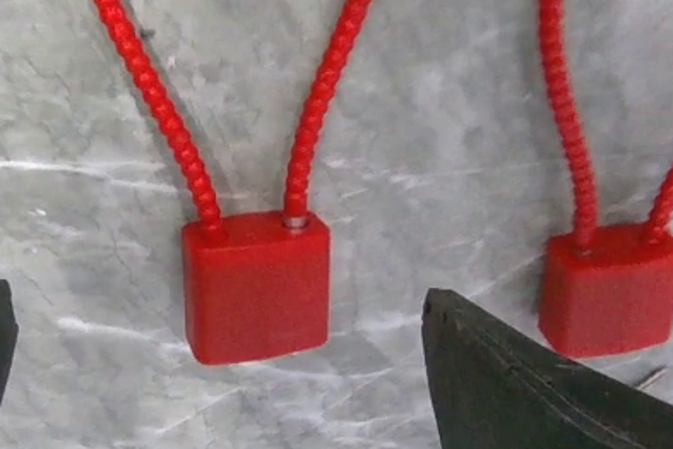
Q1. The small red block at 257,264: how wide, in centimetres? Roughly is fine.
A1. 3 cm.

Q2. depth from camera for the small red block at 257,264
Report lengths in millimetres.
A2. 167 mm.

